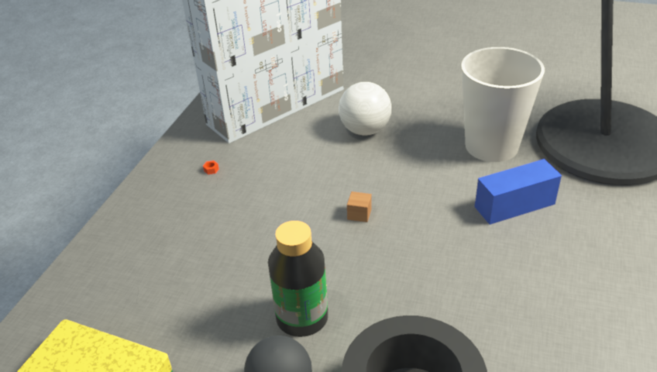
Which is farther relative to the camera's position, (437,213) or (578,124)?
(578,124)

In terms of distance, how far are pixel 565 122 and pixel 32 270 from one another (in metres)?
1.284

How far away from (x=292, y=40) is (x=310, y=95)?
3.65 inches

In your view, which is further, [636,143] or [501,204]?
[636,143]

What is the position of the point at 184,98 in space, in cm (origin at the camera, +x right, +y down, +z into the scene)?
(-46.1, -28.2, 216.2)

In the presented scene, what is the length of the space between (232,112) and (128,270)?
0.808 ft

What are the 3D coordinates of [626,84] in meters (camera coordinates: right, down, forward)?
(0.411, -0.141, 0.930)

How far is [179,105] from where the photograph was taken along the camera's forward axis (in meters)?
2.131

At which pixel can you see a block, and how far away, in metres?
(359, 206), 0.725 metres

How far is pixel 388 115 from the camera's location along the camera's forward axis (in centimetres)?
83.8

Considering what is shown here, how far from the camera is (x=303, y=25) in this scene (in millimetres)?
847

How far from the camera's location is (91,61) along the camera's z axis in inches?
93.57

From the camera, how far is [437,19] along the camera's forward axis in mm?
1105

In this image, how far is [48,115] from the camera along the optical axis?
2120 millimetres

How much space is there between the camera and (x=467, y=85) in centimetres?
76.0

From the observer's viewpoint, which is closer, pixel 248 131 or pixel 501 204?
pixel 501 204

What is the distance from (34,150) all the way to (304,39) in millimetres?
1393

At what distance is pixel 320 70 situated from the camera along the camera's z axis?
903mm
